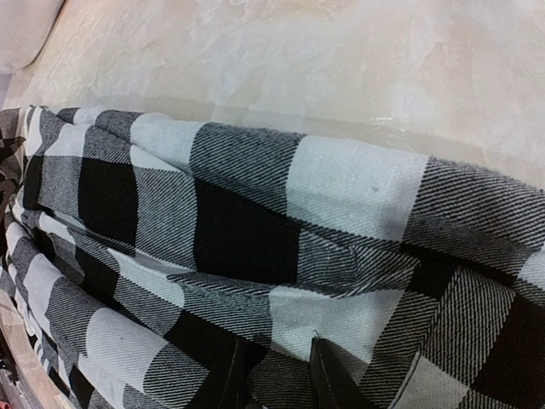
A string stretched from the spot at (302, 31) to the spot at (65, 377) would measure 27.1 centimeters.
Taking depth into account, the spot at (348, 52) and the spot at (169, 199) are 8.9 centimeters apart.
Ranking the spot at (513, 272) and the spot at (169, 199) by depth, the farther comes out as the spot at (169, 199).
